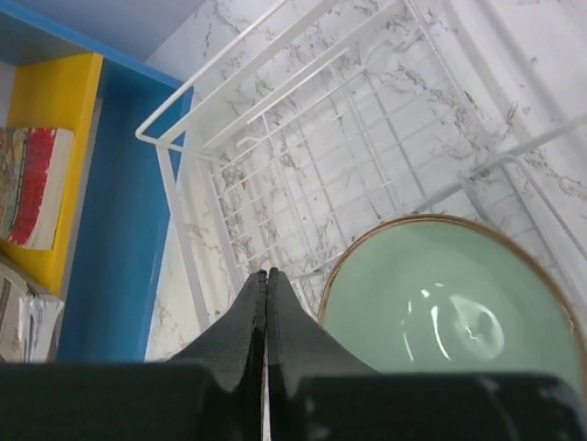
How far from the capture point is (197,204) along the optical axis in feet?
1.86

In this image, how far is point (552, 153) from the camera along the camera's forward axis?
0.35 m

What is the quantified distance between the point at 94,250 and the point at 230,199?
270 mm

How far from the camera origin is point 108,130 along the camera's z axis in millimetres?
685

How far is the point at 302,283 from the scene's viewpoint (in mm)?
461

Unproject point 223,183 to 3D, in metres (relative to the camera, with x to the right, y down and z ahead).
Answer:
(-0.083, -0.044, 0.543)

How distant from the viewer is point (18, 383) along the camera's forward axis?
0.107ft

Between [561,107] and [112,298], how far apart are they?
56.5cm

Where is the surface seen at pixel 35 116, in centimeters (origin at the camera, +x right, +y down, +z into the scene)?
(-31.5, -12.7, 54.4)

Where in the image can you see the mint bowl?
[454,322]

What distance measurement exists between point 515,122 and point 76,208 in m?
0.63

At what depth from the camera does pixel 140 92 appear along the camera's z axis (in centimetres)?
62.8

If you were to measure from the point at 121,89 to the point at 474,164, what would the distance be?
47.6cm

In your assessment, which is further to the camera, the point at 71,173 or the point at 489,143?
the point at 71,173

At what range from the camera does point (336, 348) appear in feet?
0.28

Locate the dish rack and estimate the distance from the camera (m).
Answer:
[296, 170], 0.483 m

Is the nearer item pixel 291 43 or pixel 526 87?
pixel 526 87

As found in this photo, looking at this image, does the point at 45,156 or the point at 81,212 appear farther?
the point at 81,212

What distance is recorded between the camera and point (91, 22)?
58.8 cm
